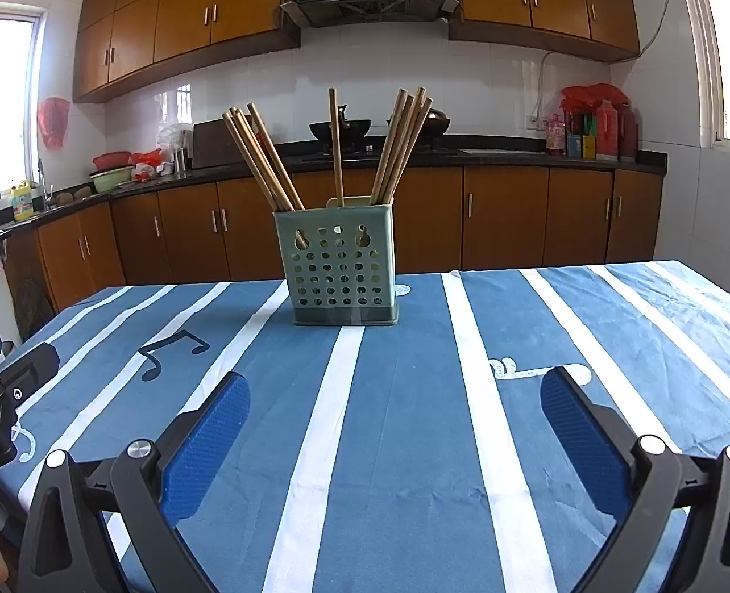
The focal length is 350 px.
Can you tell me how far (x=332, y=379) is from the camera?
1.083 ft

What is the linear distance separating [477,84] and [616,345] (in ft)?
6.328

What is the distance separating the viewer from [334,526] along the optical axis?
184 mm

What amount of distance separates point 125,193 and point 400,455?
198.8 centimetres

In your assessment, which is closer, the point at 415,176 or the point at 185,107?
the point at 415,176

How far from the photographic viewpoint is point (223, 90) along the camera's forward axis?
5.922 feet

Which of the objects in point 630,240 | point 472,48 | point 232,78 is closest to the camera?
point 630,240

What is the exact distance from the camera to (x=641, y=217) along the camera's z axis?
1387 millimetres

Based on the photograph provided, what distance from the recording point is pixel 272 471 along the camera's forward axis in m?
0.229

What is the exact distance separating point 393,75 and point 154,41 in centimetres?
146.8

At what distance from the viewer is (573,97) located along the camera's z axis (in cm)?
154.2

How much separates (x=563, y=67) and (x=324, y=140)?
5.113 ft

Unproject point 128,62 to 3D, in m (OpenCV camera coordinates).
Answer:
(-1.482, -1.351, 1.397)

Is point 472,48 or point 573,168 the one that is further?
point 472,48

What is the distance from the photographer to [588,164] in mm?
1323

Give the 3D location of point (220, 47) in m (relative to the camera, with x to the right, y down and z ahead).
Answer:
(-0.829, -1.324, 1.444)

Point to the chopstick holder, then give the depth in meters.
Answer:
(341, 267), 0.398 meters

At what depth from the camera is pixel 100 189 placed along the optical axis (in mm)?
1774
